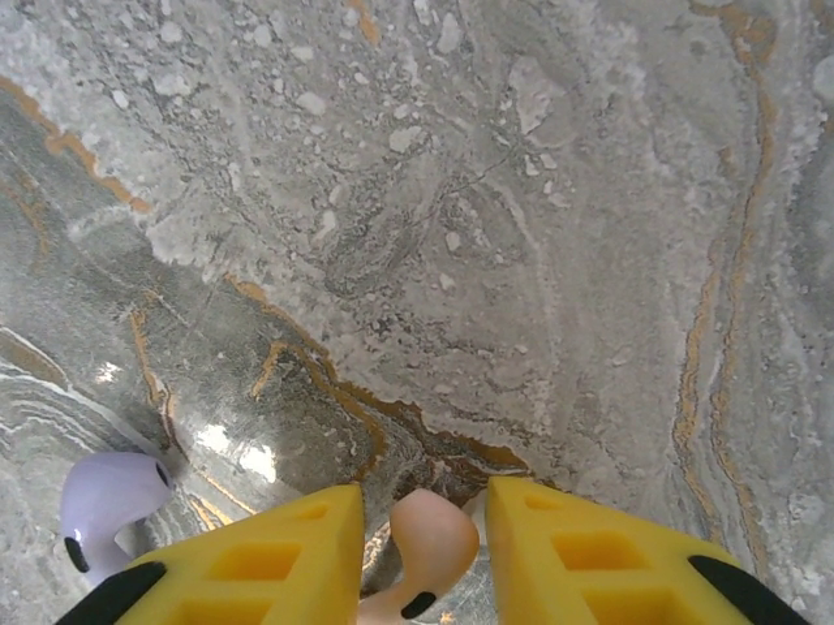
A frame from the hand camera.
- closer to the fingers: the pink earbud at (430,537) or the lavender earbud at (111,500)
= pink earbud
